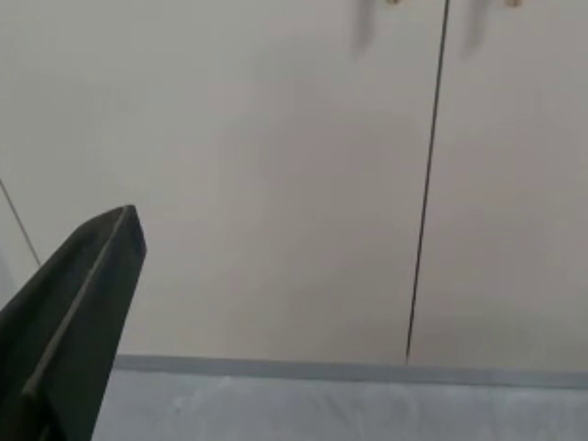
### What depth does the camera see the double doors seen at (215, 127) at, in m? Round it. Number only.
0.52

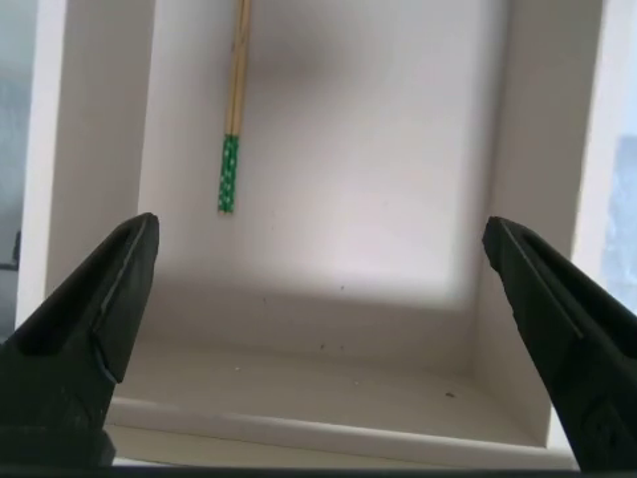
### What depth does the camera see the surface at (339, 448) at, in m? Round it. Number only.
0.29

